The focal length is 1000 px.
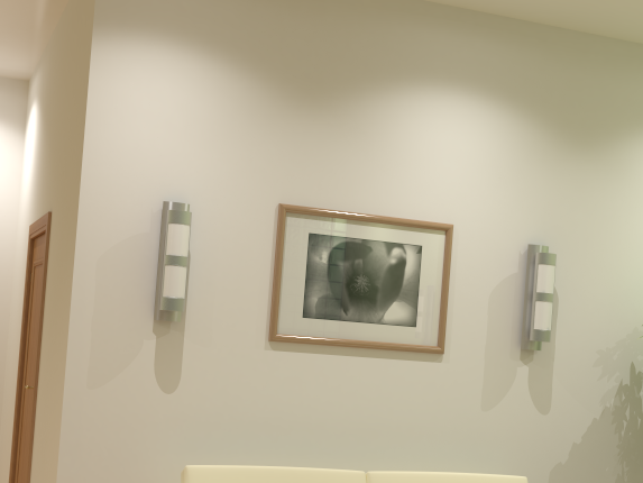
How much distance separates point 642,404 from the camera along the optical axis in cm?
586

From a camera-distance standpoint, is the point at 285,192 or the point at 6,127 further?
the point at 6,127

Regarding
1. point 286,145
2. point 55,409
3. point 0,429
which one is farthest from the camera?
point 0,429

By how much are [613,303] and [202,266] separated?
8.02 ft

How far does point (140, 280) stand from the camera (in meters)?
4.78

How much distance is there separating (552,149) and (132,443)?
2833 millimetres

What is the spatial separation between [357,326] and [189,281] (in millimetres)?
934

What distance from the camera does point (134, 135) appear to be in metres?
4.81

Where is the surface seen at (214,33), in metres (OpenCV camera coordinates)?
(-0.53, -1.03, 5.00)

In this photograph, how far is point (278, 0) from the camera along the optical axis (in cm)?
515

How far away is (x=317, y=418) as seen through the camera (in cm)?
509

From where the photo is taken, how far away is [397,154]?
535cm

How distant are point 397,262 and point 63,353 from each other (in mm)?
1805

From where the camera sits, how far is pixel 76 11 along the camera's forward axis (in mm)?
5388

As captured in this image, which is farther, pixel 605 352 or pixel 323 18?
pixel 605 352

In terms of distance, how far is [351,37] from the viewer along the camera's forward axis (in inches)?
208

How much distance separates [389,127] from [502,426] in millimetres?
1740

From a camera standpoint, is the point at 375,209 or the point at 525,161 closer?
the point at 375,209

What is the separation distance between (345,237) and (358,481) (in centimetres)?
125

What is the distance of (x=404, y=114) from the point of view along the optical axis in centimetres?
538

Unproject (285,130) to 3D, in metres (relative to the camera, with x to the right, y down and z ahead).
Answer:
(-0.19, -0.56, 5.12)

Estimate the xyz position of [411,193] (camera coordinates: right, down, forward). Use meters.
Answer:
(0.47, -0.25, 5.37)

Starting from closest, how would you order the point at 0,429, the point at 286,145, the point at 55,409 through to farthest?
the point at 55,409, the point at 286,145, the point at 0,429
